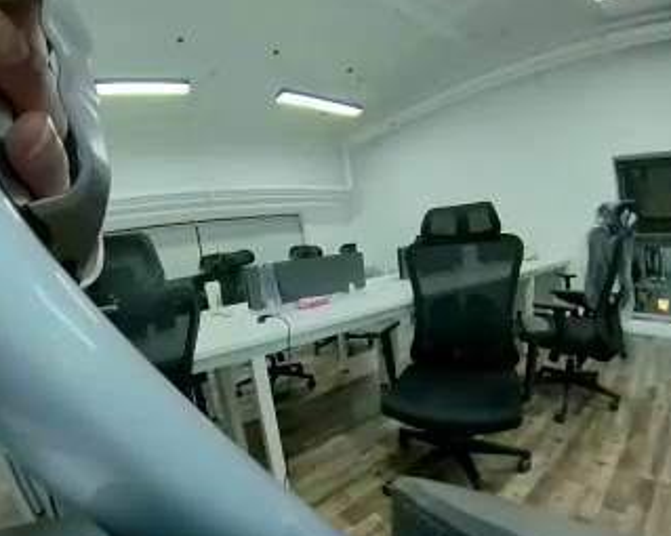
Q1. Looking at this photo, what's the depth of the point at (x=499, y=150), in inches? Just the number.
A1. 157.9

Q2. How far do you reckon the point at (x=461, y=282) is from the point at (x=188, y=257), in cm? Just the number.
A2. 445.2

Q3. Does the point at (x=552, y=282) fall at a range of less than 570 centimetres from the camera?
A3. Yes.

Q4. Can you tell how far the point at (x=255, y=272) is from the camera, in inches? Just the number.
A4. 68.2

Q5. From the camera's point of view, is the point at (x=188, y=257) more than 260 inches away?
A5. No.

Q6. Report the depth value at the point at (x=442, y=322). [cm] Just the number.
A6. 159.8

